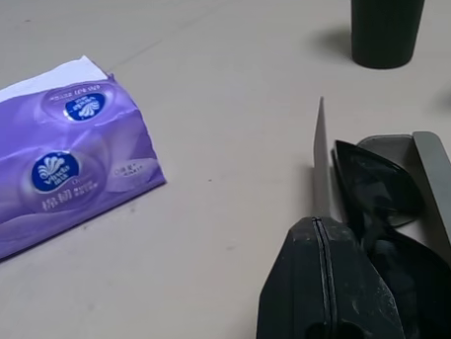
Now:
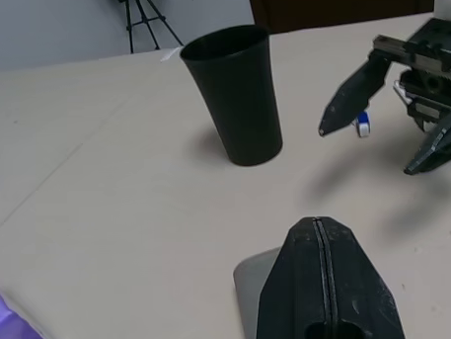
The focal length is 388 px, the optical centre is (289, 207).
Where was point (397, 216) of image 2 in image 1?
out of view
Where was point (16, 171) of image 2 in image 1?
[134, 31]
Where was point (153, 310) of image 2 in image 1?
[257, 164]
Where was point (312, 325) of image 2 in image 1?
on the gripper
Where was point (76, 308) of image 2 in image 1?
[179, 146]
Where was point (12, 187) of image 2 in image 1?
[129, 42]
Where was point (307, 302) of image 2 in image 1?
on the gripper
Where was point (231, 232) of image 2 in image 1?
[347, 118]
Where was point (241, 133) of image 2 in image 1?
[380, 26]
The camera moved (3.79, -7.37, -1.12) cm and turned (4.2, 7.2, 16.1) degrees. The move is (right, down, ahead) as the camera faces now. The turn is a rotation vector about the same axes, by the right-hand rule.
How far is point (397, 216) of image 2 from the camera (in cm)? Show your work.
Match in image 1: out of view, so can't triangulate
Estimated depth: about 30.0 cm
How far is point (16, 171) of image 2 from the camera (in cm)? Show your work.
Match in image 1: (134, 31)
Lens distortion: too large to triangulate
Estimated depth: about 49.1 cm
